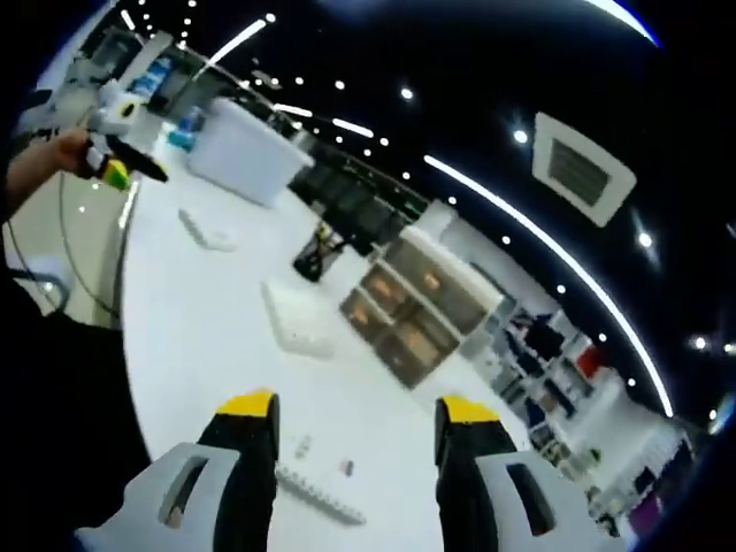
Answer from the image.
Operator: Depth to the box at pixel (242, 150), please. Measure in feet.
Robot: 2.0 feet
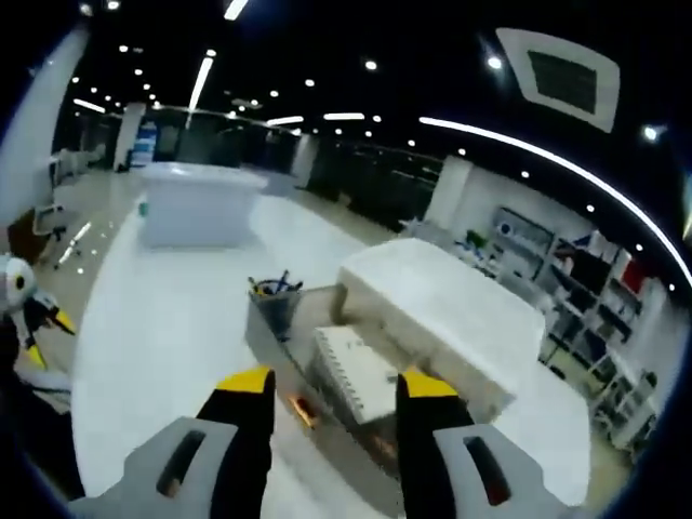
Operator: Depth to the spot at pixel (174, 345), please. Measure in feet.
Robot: 1.0 feet
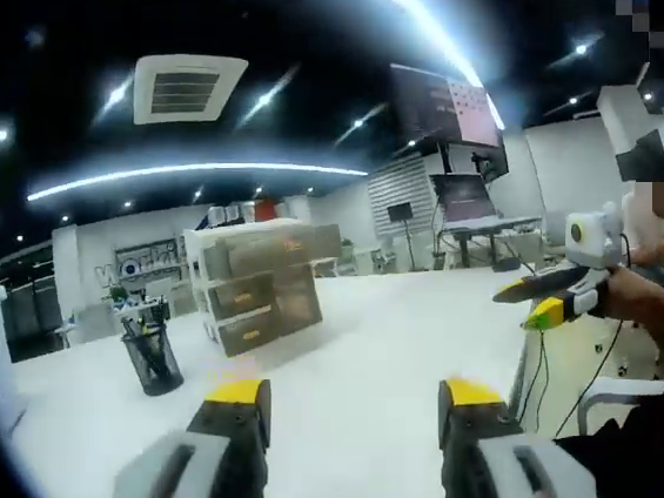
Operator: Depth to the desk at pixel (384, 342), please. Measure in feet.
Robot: 1.2 feet
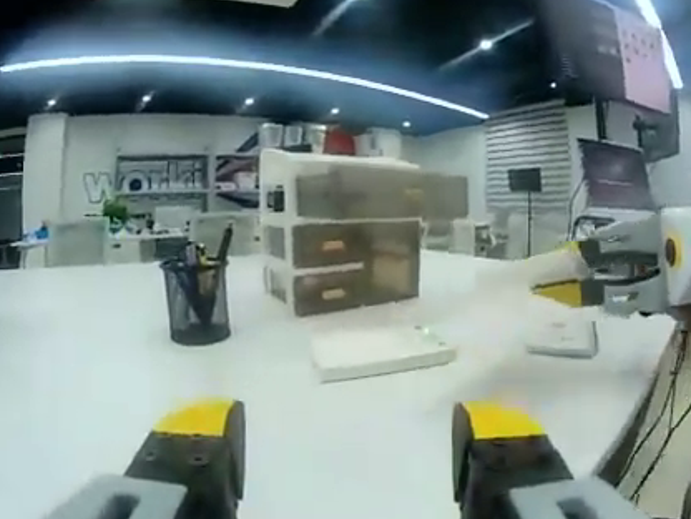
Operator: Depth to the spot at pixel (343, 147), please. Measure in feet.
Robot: 18.3 feet
